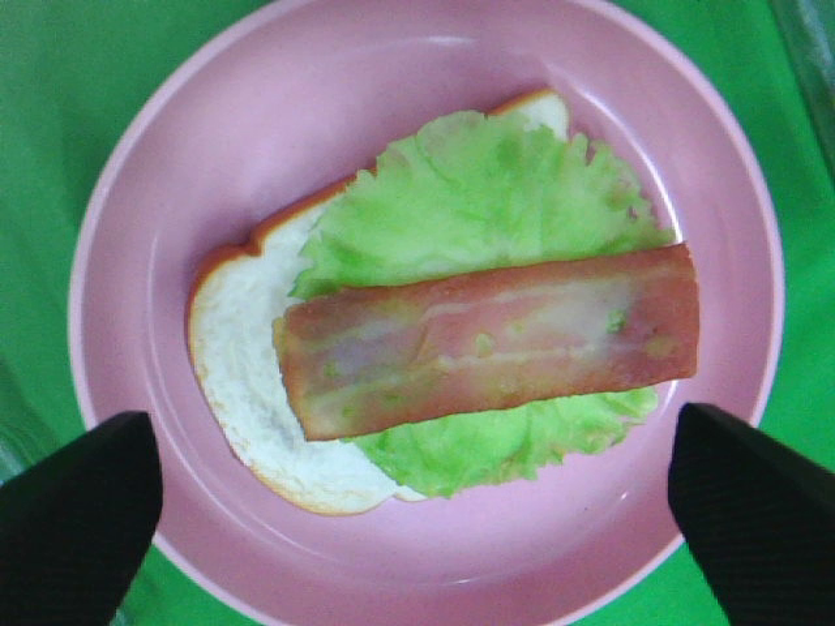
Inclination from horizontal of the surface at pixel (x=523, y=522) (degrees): 18 degrees
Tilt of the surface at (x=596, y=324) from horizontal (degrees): 7 degrees
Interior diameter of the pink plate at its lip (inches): 7.7 inches
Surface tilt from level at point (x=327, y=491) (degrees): 10 degrees
